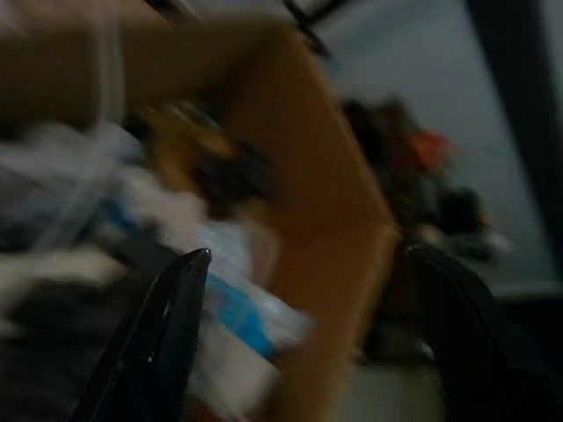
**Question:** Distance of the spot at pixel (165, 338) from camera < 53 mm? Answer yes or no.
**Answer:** no

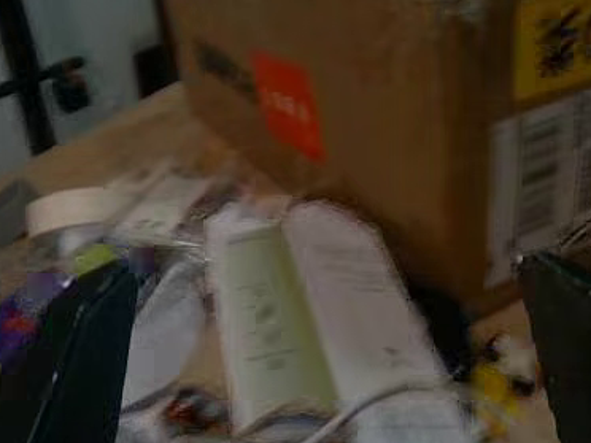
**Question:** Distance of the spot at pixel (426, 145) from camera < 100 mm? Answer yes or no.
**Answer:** no

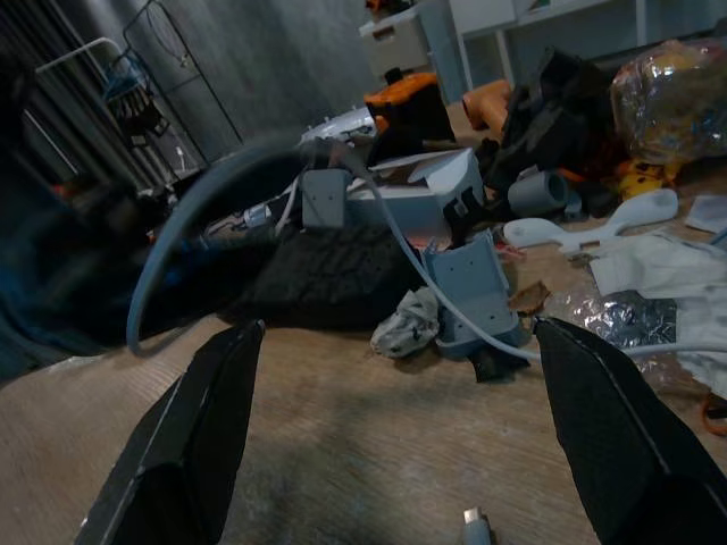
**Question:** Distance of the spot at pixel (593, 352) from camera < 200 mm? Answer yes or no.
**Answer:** yes

